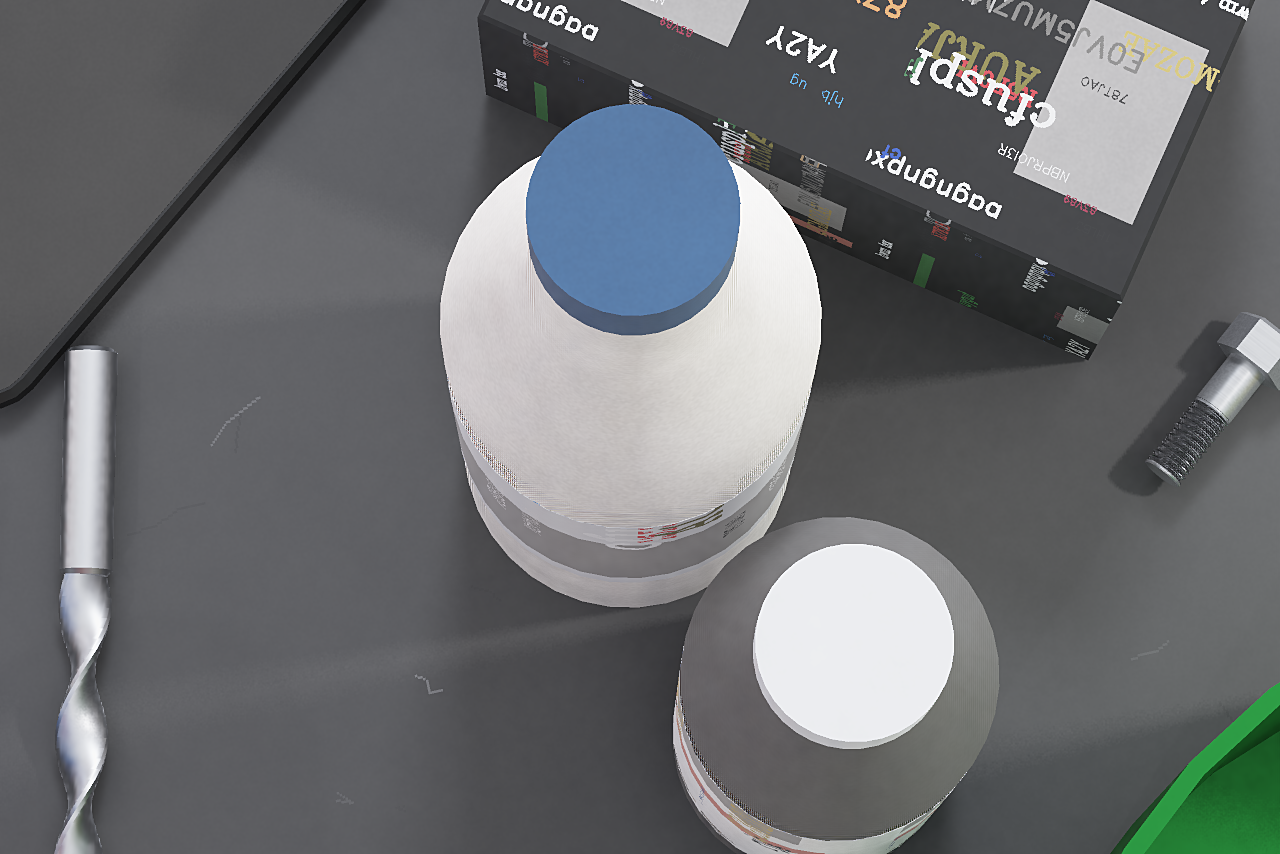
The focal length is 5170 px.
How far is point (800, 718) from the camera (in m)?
0.78
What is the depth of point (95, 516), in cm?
93.6
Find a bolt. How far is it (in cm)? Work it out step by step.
Pixel: (1221, 395)
Opposite edges: (1176, 486), (1272, 324)
Size in pixels = √((1272 - 1176)² + (486 - 324)²) = 188 px
Actual size ≈ 3.4 cm
Depth = focal length · actual size / size in pixels = 5170 · 3.4 / 188 = 93.5 cm
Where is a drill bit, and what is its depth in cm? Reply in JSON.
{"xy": [85, 580], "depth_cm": 93.6}
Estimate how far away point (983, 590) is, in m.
0.94
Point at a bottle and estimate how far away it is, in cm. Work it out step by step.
Pixel: (832, 690)
Opposite edges: (678, 685), (998, 685)
Size in pixels = 998 - 678 = 320 px
Actual size ≈ 5.1 cm
Depth = focal length · actual size / size in pixels = 5170 · 5.1 / 320 = 82.4 cm
